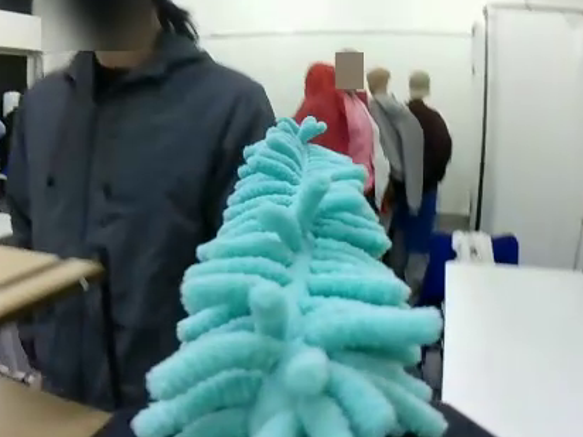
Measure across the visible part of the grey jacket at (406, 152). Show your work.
Actual span: about 72.9 cm
Opposite edges: (387, 94), (421, 197)
Span in pixels = sqrt((421 - 387)^2 + (197 - 94)^2) = 108 px
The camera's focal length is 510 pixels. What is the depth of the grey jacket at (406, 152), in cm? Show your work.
Depth = focal length * actual span / span in pixels = 510 * 72.9 / 108 = 344.2 cm
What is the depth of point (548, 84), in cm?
315.0
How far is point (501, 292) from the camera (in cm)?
135.0
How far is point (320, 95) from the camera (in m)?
2.510
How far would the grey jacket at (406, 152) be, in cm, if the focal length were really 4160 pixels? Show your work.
Depth = focal length * actual span / span in pixels = 4160 * 72.9 / 108 = 2808.0 cm
